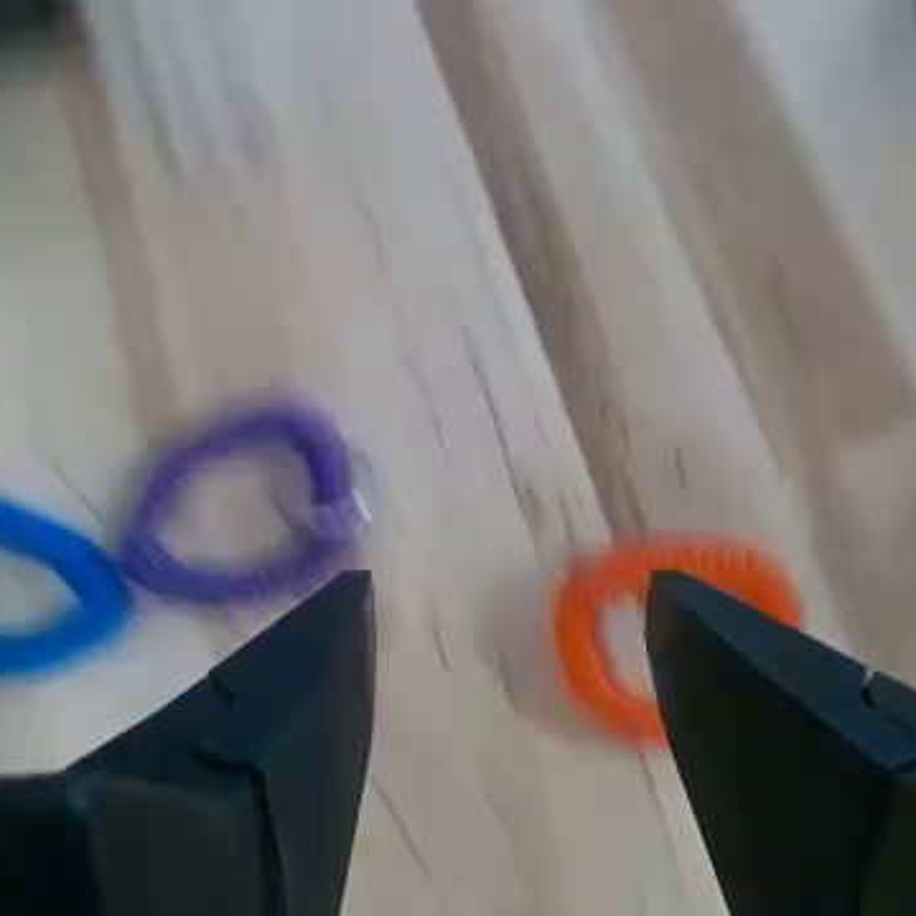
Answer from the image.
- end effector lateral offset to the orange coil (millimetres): right: 26
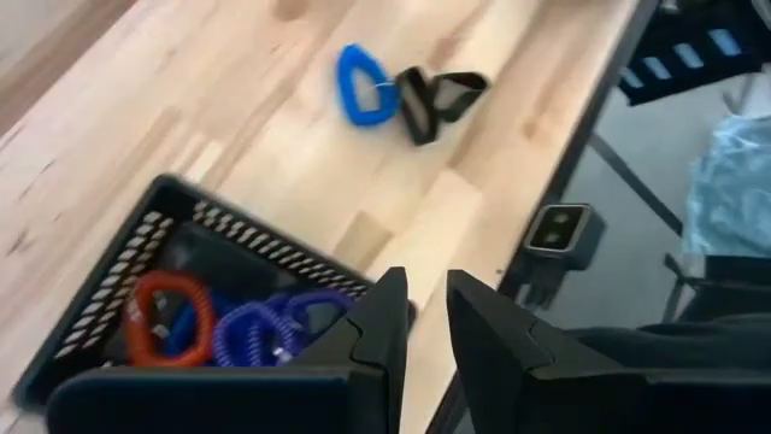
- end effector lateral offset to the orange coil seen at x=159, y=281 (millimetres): left: 137
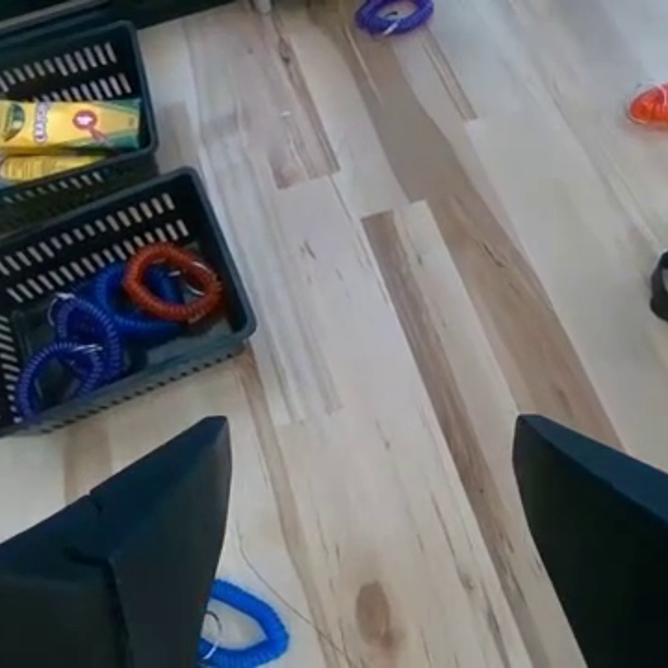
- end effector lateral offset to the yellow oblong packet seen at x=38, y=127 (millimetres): left: 201
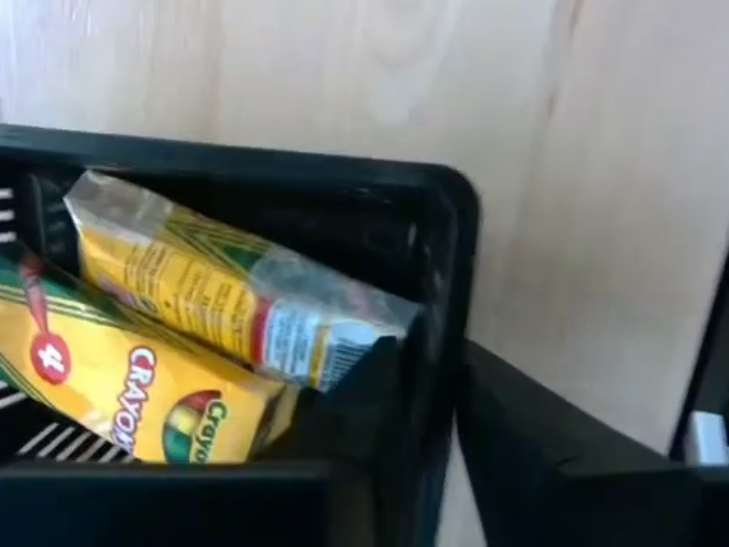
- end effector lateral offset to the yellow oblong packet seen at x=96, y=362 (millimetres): left: 83
